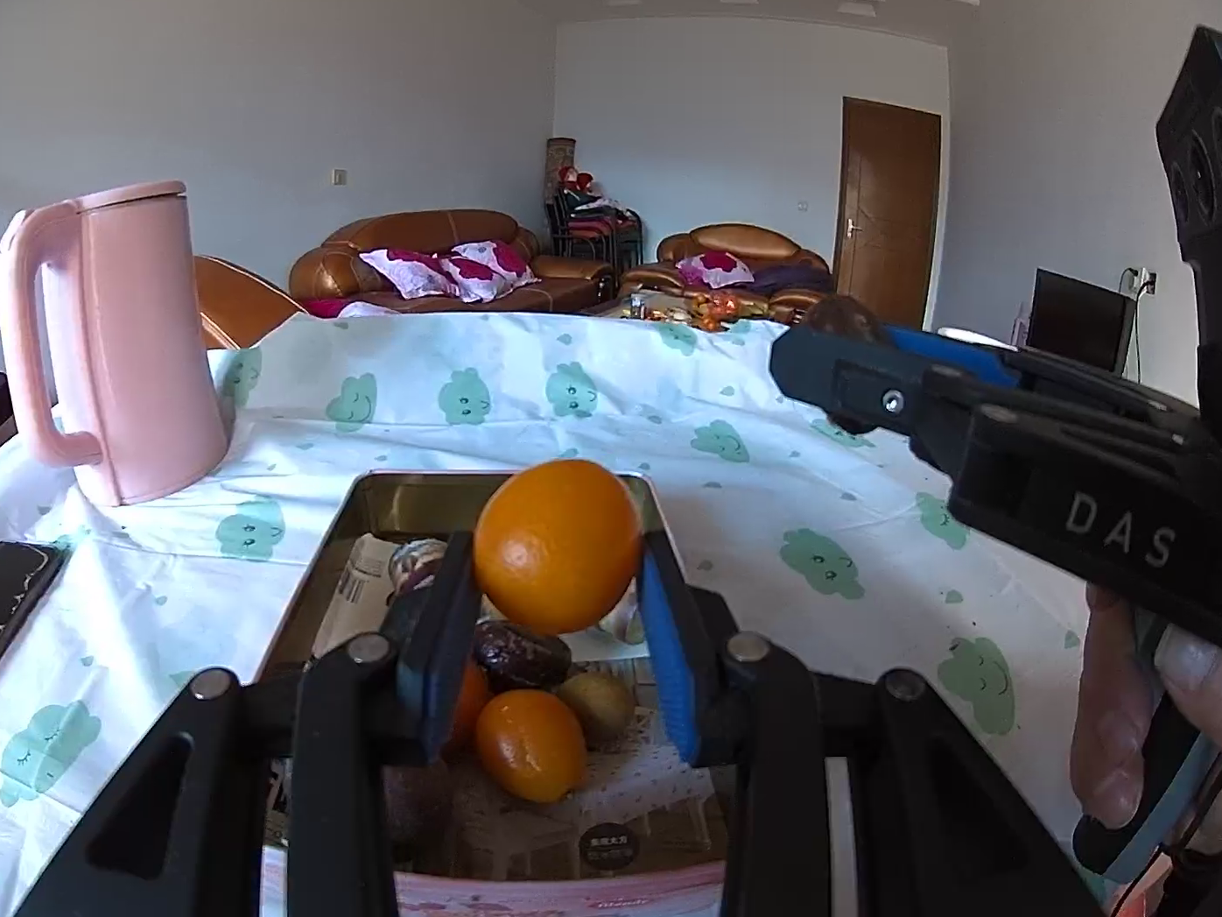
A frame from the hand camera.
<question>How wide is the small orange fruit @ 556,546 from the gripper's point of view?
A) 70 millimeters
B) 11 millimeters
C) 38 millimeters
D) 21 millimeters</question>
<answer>C</answer>
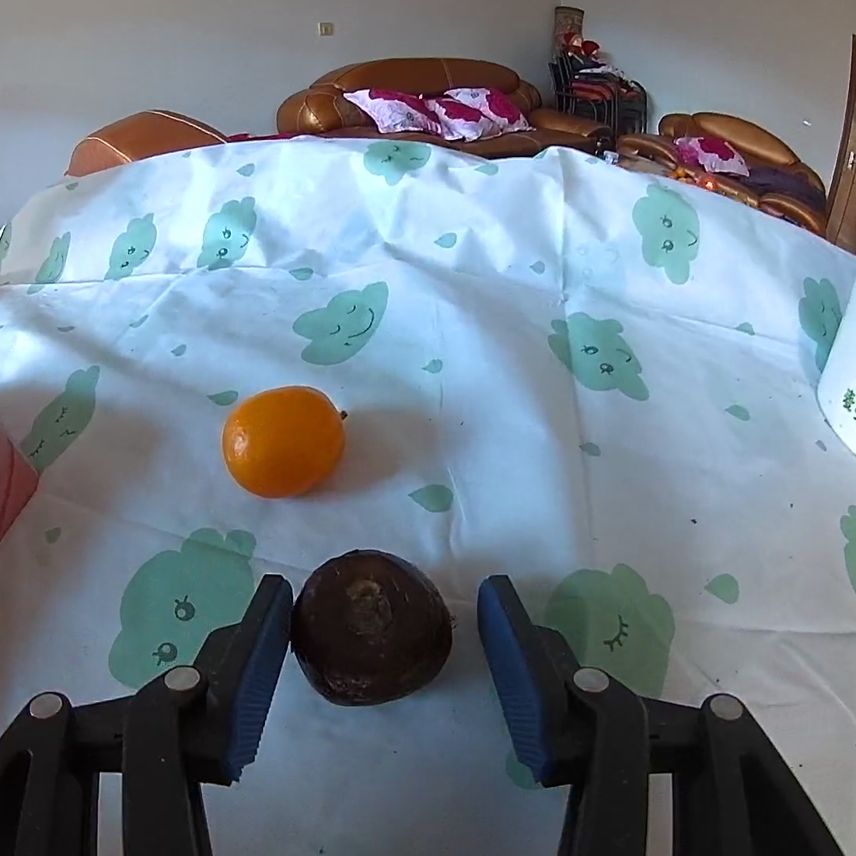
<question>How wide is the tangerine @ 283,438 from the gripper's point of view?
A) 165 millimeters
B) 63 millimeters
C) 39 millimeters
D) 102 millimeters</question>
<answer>C</answer>
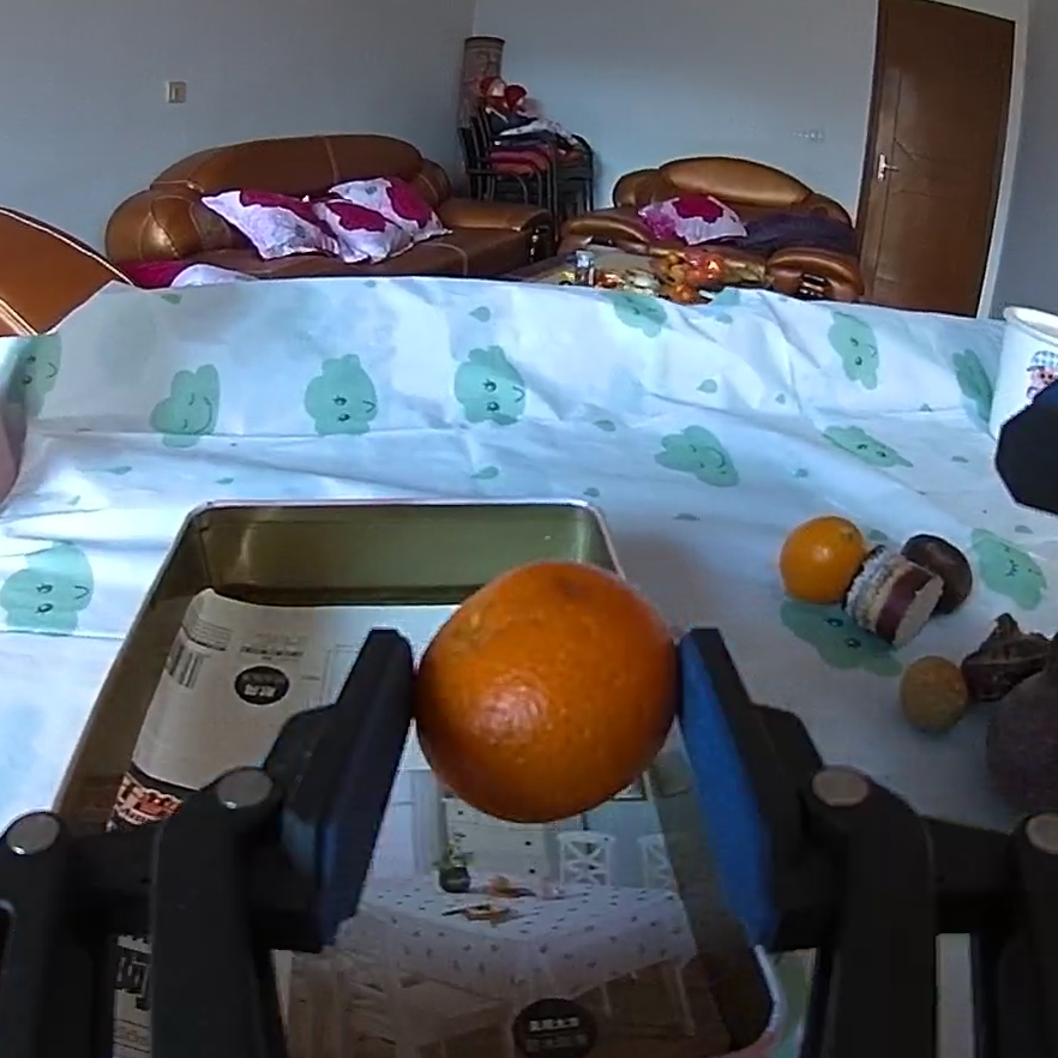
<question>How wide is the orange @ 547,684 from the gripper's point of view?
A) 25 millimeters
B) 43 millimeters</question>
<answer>B</answer>
